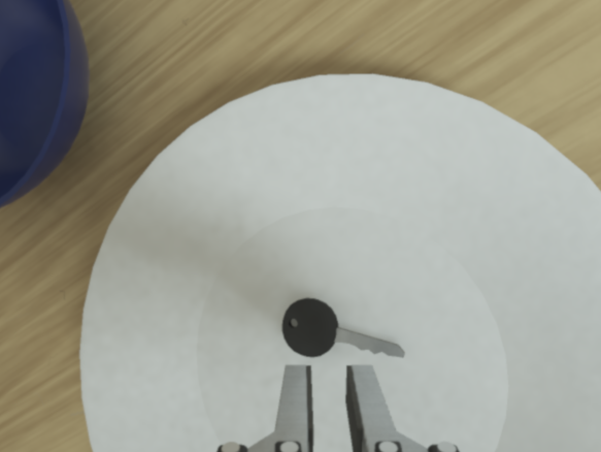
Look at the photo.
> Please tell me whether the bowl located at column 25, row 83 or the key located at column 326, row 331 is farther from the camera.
bowl
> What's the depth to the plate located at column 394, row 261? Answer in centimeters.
19.2
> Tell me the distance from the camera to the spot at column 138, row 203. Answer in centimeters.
21.5
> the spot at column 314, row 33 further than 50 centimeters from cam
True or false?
False
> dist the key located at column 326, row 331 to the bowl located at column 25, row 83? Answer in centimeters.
21.5
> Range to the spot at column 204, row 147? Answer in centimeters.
20.5
